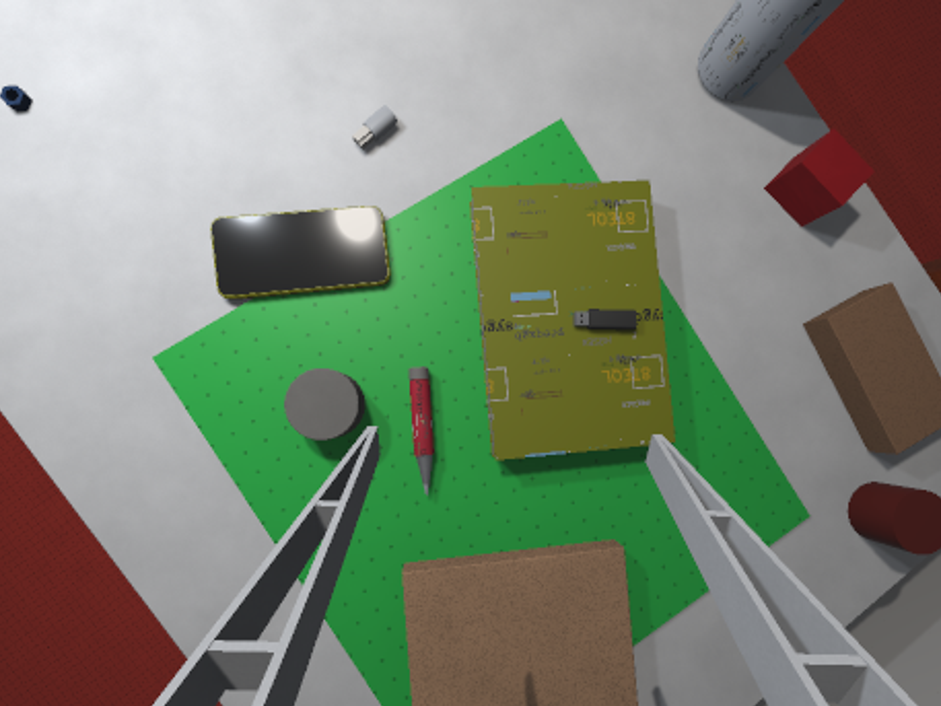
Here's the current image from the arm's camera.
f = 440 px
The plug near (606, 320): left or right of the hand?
Right.
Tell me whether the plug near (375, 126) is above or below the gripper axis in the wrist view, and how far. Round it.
9 centimetres up.
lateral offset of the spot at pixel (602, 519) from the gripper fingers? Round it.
10 centimetres right.
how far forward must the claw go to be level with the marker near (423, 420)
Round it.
22 centimetres.
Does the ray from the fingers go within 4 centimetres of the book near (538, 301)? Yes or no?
No.
